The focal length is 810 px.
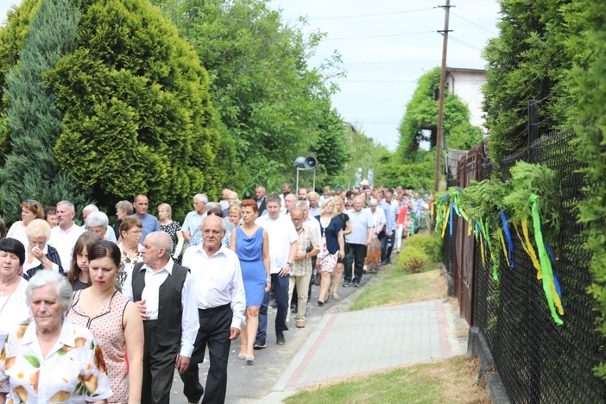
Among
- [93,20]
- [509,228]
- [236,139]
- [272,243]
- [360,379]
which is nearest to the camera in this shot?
[509,228]

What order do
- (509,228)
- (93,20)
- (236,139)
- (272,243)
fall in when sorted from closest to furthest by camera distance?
(509,228) → (272,243) → (93,20) → (236,139)

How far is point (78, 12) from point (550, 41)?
9622mm

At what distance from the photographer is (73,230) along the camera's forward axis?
386 inches

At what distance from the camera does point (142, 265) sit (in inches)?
256

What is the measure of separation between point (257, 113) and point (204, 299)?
51.9 feet

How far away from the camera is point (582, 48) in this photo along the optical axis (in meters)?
5.68

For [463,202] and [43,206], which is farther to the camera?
[43,206]

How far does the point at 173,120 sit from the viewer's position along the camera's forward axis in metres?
14.9

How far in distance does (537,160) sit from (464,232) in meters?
7.05

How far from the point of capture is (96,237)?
649cm

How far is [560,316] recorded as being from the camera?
4.35 m

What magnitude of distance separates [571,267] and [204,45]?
20.0 meters

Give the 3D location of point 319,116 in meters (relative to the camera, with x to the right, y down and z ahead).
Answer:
(0.56, -2.85, 26.84)

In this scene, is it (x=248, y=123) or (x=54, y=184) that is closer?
(x=54, y=184)

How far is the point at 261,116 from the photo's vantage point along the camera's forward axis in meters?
23.3

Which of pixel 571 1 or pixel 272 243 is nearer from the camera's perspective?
pixel 571 1

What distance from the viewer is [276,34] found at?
84.6 feet

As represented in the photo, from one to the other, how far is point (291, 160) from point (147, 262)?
66.0 ft

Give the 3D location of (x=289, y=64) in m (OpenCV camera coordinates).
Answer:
(-0.43, -4.45, 26.18)

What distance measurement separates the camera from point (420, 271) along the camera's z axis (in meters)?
20.0

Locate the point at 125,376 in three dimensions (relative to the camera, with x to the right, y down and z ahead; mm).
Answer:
(-1171, 1154, 5340)

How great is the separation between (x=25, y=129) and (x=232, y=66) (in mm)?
10433
